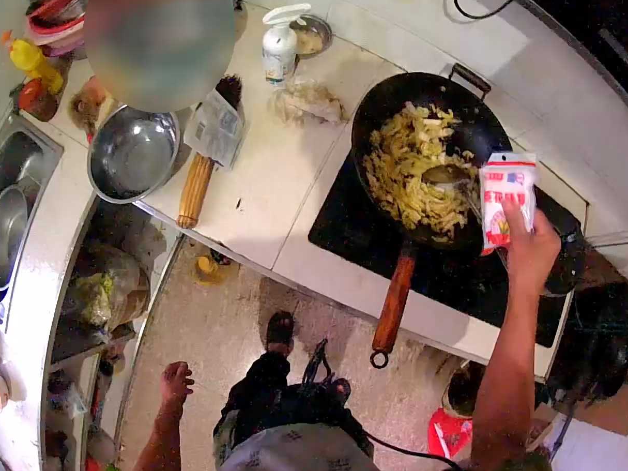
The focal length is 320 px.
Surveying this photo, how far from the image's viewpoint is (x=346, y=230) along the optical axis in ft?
1.981

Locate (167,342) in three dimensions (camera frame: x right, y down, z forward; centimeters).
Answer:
(-72.2, 49.9, 134.9)

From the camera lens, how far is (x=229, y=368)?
1.386 meters

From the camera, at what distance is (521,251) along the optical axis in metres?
0.331

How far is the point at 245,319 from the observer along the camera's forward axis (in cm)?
142.9

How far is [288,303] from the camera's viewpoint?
1395 mm

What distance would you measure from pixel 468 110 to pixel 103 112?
83.8 centimetres

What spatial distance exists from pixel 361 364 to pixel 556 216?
1.074m

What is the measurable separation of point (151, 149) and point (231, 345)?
1.065 m

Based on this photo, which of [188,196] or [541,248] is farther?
[188,196]

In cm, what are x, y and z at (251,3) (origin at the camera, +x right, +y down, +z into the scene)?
(-20.3, -61.9, 68.5)

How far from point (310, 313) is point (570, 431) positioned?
192.7cm

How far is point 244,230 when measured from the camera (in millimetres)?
639

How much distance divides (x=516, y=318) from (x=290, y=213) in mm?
464

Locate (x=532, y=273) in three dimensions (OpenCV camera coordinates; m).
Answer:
(0.264, 0.048, 0.321)

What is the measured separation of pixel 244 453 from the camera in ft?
1.279

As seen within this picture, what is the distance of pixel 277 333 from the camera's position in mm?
1407

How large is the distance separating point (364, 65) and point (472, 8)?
33.0cm

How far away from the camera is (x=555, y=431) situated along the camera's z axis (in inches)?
48.96
